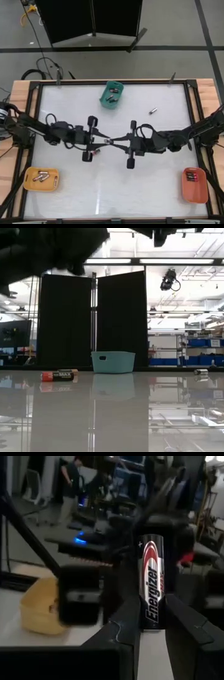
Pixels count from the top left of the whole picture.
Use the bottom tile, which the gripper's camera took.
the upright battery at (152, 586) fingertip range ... 1.2 centimeters
